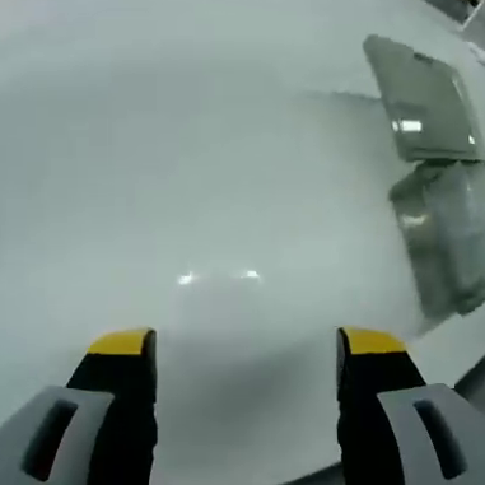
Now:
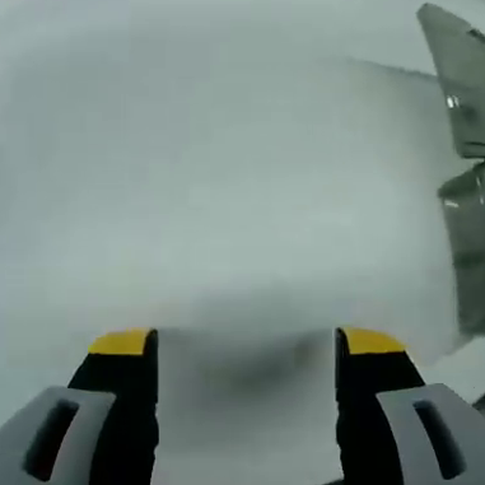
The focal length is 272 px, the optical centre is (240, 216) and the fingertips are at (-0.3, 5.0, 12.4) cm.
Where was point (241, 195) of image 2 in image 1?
[214, 206]
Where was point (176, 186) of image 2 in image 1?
[158, 202]
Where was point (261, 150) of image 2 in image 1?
[229, 168]
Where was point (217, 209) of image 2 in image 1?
[195, 220]
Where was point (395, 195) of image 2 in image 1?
[346, 199]
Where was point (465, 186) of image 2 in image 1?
[411, 187]
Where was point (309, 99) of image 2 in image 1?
[269, 123]
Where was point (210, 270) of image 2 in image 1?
[193, 276]
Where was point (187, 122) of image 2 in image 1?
[165, 147]
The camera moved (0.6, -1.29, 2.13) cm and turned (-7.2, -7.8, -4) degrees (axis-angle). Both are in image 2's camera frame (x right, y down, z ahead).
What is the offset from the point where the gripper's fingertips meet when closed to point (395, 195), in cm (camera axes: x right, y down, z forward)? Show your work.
In image 1: (346, 199)
Lens distortion: too large to triangulate
Estimated depth ≈ 15.4 cm
Right of the camera ≈ 10.0 cm
Down from the camera ≈ -1.4 cm
Offset = (right, down, depth) - fingertips = (10.0, -1.4, 15.4) - (-0.3, 5.0, 12.4) = (10.3, -6.4, 3.0) cm
Would the fingertips close on that exact spot? no
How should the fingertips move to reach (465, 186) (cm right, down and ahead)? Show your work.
In image 1: (411, 187)
Lens distortion: too large to triangulate
Estimated depth ≈ 14.3 cm
Right of the camera ≈ 16.1 cm
Down from the camera ≈ -2.1 cm
Offset = (right, down, depth) - fingertips = (16.1, -2.1, 14.3) - (-0.3, 5.0, 12.4) = (16.4, -7.1, 1.9) cm
Would the fingertips close on that exact spot? no
